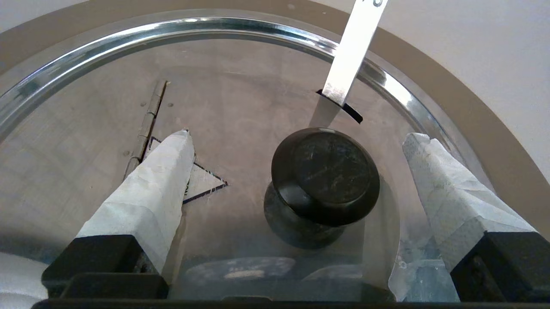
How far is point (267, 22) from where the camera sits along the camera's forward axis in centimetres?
18.7

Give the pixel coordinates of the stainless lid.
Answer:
(240,86)

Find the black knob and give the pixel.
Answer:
(326, 172)

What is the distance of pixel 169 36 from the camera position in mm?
177

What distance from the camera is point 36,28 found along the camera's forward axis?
159 millimetres

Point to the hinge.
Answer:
[148, 119]

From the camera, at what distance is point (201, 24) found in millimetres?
180

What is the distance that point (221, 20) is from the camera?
182 millimetres

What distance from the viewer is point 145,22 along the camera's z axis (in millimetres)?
169
